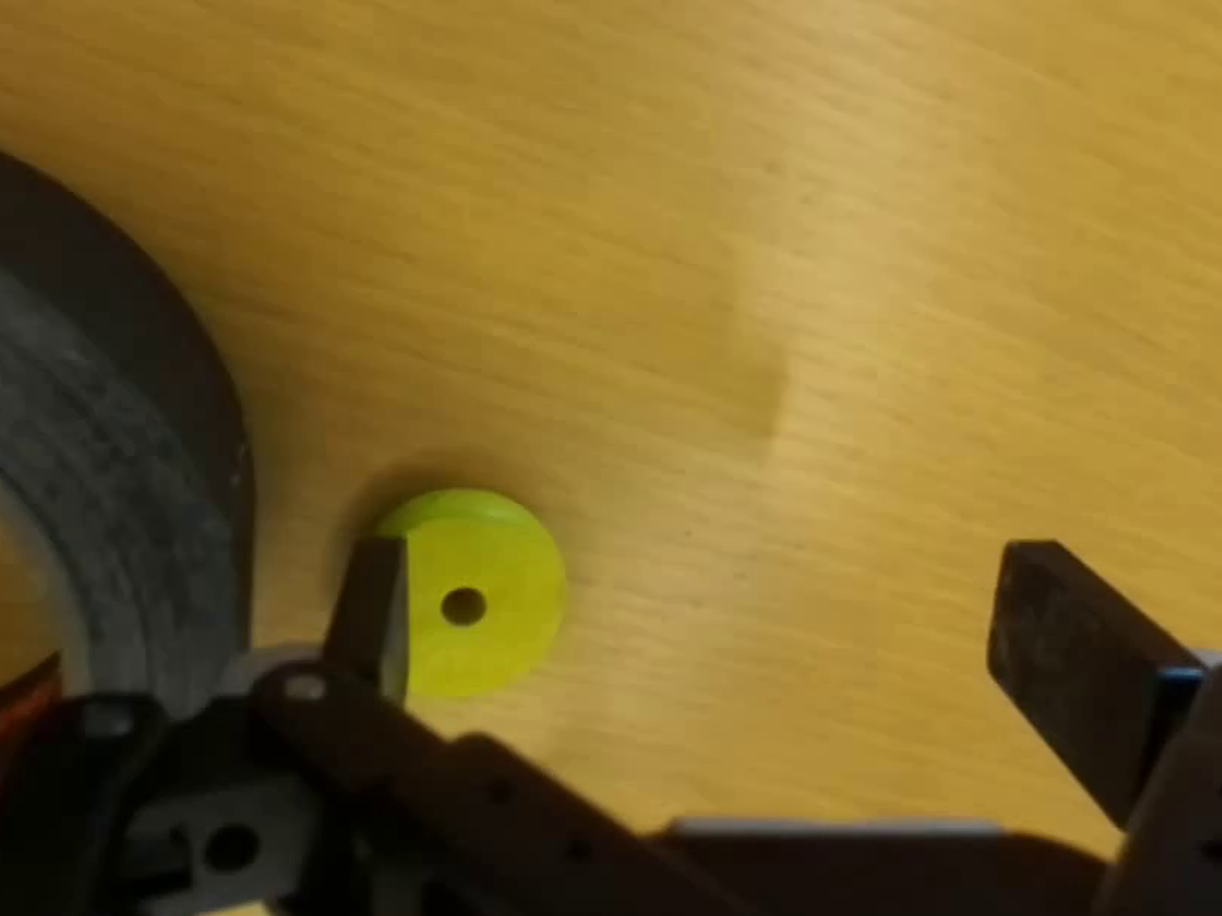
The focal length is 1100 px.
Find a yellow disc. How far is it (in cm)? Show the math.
Location: (483, 552)
Edge pixels: (458, 490), (498, 687)
Size in pixels = √((498 − 458)² + (687 − 490)²) = 201 px
Real size ≈ 3.5 cm
Depth = focal length × real size / size in pixels = 1100 × 3.5 / 201 = 19.2 cm
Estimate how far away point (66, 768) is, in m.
0.10
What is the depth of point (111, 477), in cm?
12.5
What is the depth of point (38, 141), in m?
0.15
